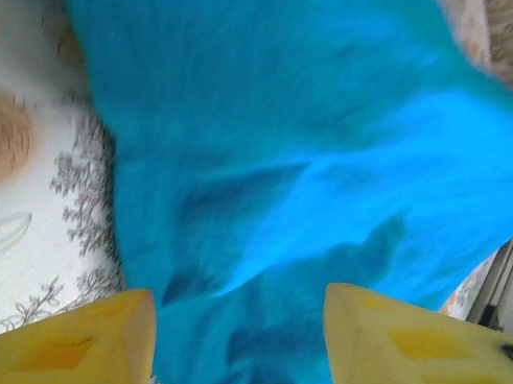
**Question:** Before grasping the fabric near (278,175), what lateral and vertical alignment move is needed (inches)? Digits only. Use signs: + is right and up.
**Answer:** (+0.6, +0.1)

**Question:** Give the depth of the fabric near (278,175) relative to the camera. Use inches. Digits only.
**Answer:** 5.7

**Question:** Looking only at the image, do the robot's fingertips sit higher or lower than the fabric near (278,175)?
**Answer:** lower

